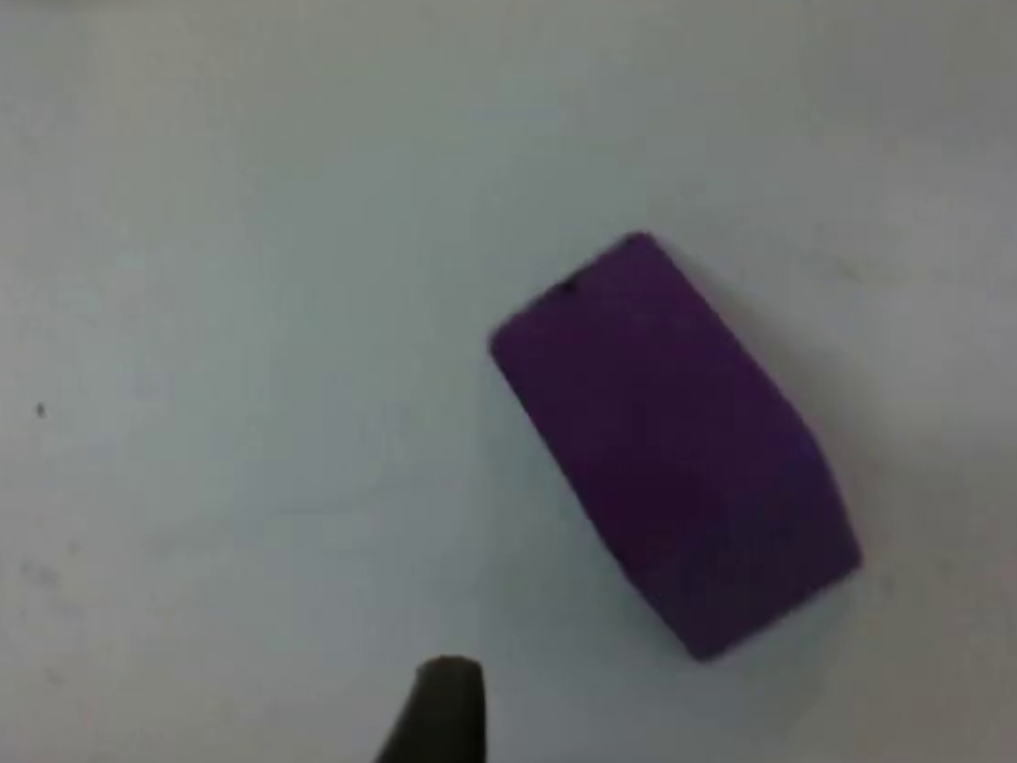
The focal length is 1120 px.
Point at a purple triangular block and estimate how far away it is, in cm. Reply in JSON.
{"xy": [675, 446], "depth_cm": 14.5}
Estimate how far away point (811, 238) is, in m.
0.162
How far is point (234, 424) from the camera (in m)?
0.165
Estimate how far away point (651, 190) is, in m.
0.161
